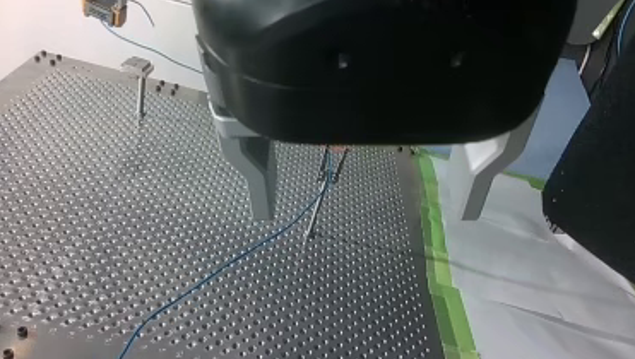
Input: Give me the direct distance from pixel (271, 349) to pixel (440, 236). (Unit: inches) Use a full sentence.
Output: The distance separating pixel (271, 349) and pixel (440, 236) is roughly 16.1 inches.
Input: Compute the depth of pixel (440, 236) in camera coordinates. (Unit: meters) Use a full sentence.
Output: Pixel (440, 236) sits 0.913 meters from the camera.
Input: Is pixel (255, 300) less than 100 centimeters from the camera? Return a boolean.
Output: True
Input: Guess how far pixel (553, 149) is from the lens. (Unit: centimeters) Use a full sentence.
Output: Pixel (553, 149) sits 131.1 centimeters from the camera.
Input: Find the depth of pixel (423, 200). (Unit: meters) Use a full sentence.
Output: Pixel (423, 200) lies at roughly 0.998 meters from the camera.
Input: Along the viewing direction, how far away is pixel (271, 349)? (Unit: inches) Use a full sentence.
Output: The distance between the lens and pixel (271, 349) is 24.7 inches.
